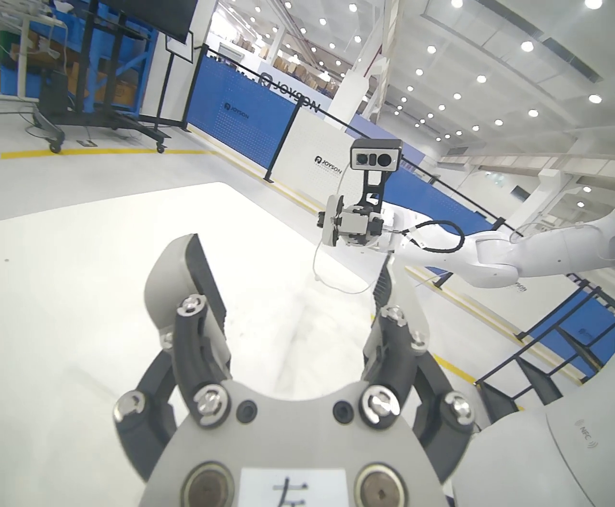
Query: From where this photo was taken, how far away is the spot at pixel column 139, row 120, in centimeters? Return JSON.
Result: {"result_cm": 257.9}
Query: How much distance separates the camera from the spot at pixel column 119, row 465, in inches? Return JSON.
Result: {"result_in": 7.0}
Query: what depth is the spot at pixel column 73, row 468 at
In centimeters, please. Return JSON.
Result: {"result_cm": 16.0}
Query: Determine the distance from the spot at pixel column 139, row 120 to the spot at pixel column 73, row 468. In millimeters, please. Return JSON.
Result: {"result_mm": 3423}
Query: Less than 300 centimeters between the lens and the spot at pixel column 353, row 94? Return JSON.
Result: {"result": false}
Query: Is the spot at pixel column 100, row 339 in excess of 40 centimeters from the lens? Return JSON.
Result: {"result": false}
